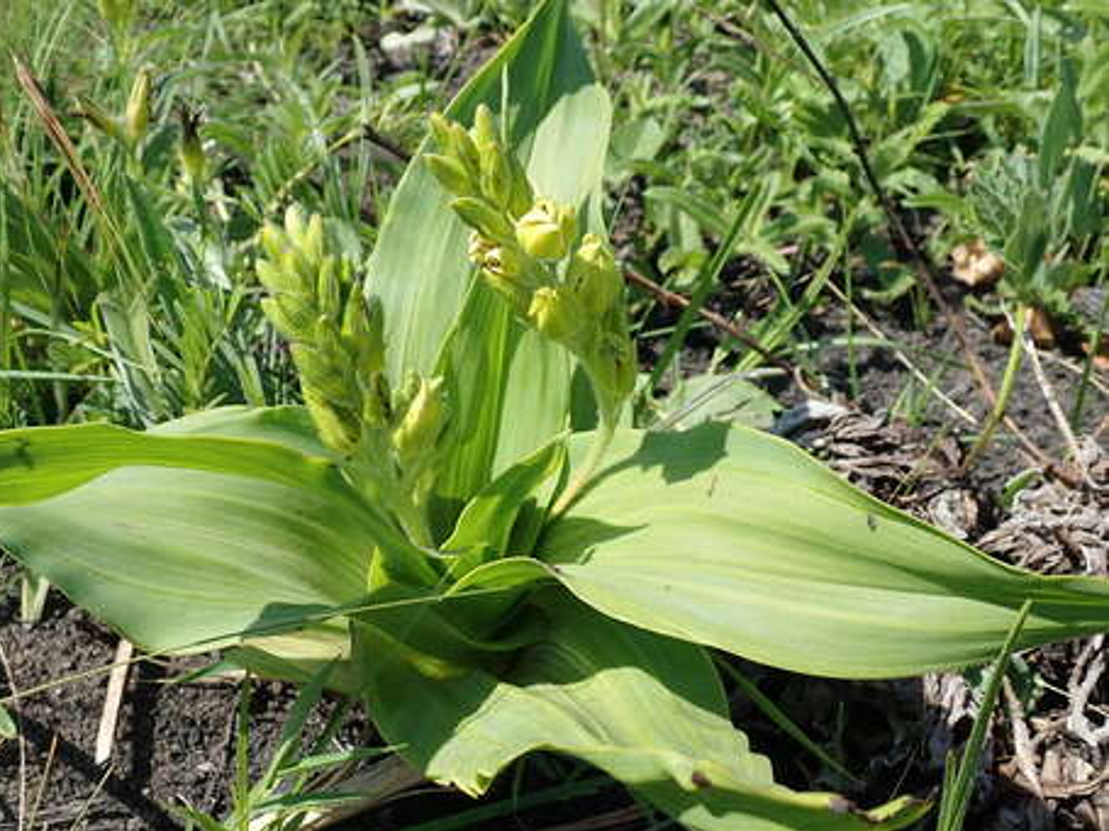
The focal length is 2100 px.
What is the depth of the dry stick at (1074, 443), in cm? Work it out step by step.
Edge pixels: (1032, 342), (1092, 488)
Real size ≈ 6.2 cm
Apparent size = sqrt((1092 - 1032)^2 + (488 - 342)^2) = 158 px
Distance from the camera = focal length * real size / apparent size = 2100 * 6.2 / 158 = 82.4 cm
